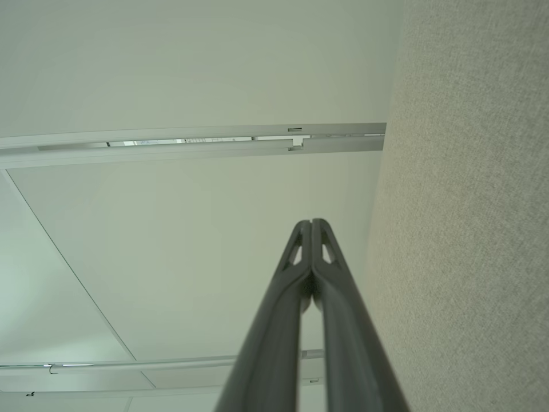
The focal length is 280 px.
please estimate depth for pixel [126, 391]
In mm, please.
around 1297 mm
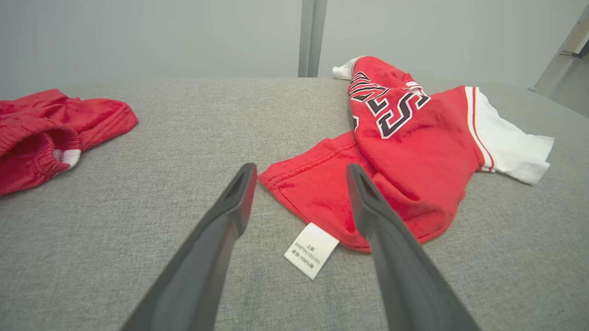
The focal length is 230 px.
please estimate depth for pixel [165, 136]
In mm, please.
around 232 mm
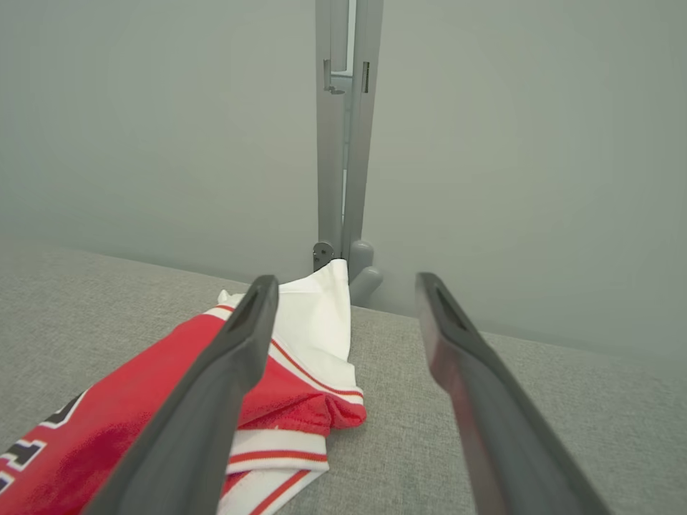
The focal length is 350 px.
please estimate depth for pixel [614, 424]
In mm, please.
around 202 mm
